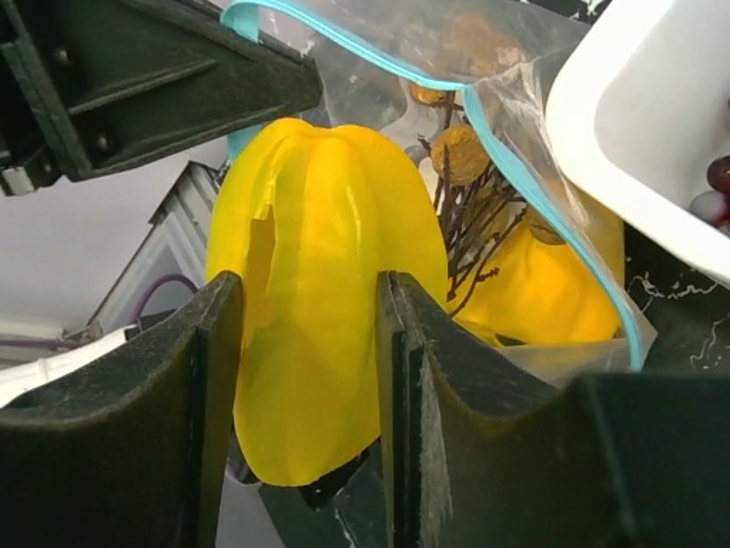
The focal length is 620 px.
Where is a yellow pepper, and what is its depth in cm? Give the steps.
Pixel: (325, 220)
Edge pixels: (301, 121), (360, 452)
Size in pixels = sqrt((360 - 301)**2 + (452 - 121)**2) = 336 px
Actual size ~ 7.9 cm
Distance from the camera = focal length * actual size / size in pixels = 620 * 7.9 / 336 = 14.6 cm
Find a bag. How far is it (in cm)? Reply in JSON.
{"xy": [418, 70], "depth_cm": 19.0}
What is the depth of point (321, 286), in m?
0.14
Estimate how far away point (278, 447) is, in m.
0.14
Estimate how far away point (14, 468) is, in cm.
4.6
